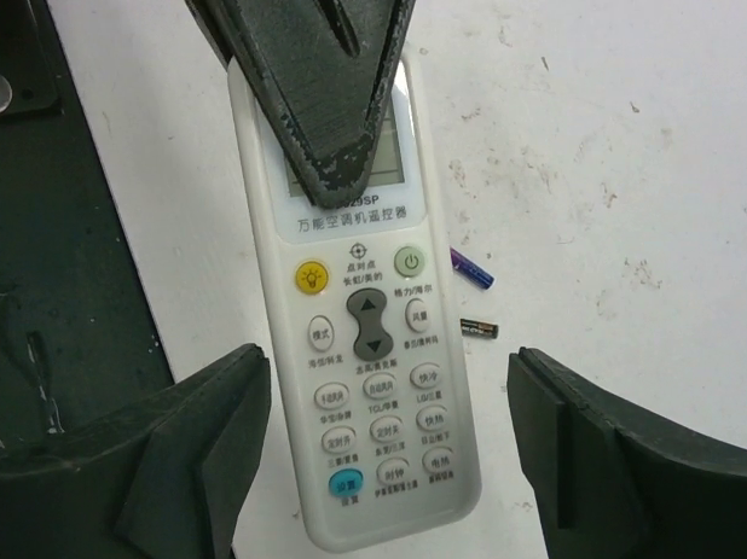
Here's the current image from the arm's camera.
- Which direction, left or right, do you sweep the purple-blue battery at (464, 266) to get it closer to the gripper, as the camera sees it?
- left
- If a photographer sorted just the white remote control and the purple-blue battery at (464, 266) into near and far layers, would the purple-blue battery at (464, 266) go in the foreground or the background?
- the background
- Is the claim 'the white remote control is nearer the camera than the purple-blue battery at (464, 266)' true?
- yes
